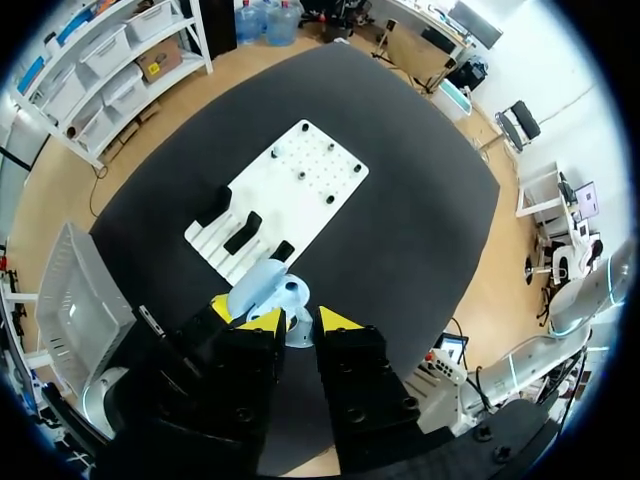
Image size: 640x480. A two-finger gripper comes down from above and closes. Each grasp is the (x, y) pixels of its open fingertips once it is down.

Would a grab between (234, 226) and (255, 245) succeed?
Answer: Yes

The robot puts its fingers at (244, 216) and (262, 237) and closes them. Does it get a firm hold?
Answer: Yes

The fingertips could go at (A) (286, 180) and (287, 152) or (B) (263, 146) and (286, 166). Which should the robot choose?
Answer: B

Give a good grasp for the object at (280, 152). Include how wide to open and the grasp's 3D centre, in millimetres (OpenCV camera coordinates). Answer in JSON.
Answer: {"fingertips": [[270, 146], [286, 159]], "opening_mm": 38, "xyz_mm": [-48, -134, 332]}

